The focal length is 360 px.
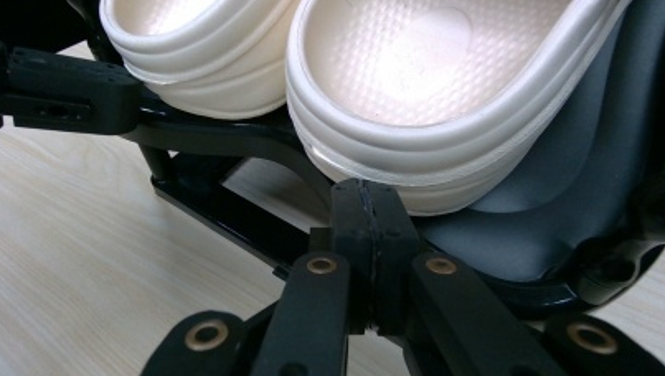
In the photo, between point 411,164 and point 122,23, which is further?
point 122,23

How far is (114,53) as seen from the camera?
0.192m

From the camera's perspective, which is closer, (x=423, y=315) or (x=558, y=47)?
(x=423, y=315)

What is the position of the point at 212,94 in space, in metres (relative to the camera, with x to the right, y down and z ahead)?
(-0.050, -0.038, 0.147)

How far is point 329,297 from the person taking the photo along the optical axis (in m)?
0.063

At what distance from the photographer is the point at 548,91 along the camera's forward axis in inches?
4.24

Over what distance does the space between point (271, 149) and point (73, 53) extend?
40.4 centimetres

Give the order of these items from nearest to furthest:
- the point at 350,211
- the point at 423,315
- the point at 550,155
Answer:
1. the point at 423,315
2. the point at 350,211
3. the point at 550,155

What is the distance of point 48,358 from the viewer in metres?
0.199

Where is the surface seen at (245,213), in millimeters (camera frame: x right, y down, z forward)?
(-61, 18, 252)

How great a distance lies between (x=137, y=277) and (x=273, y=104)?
157 millimetres

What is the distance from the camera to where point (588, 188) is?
129 millimetres

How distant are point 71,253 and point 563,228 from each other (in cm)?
28.7

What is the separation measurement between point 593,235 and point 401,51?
0.093 meters

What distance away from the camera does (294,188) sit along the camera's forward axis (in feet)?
0.926

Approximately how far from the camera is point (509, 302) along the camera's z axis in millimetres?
105

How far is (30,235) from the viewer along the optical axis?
25.2 cm

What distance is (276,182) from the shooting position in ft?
0.939

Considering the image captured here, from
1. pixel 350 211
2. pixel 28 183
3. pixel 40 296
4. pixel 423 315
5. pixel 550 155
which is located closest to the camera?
pixel 423 315

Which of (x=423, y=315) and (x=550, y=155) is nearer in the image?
(x=423, y=315)

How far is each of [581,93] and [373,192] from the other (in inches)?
4.33

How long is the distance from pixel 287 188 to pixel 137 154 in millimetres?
139

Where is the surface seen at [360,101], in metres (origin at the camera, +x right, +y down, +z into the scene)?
(0.010, -0.032, 0.132)
